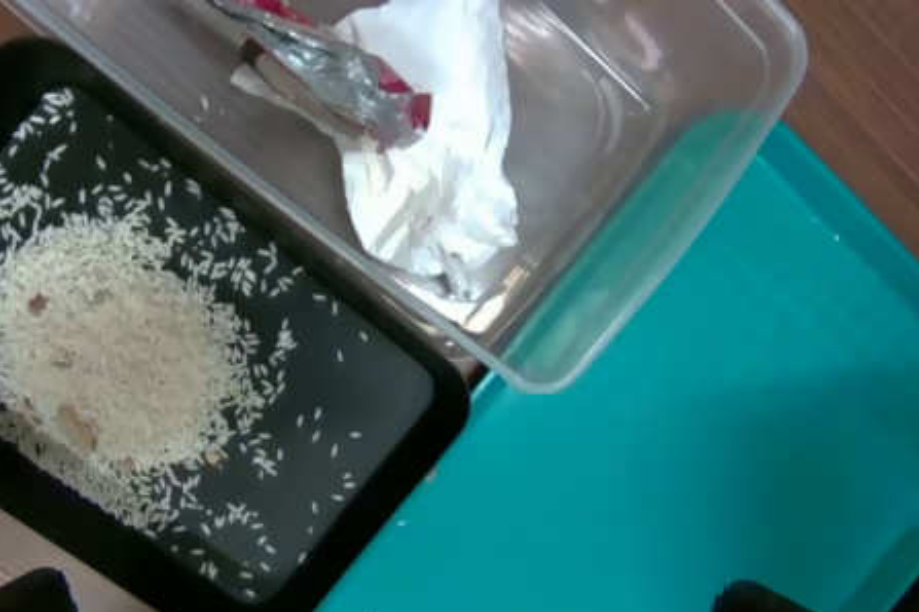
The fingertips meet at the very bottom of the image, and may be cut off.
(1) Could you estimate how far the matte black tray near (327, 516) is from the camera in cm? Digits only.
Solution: 37.1
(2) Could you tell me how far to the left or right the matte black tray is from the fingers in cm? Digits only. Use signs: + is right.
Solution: -3.9
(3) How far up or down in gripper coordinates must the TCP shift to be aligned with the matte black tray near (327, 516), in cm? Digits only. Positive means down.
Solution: 16.3
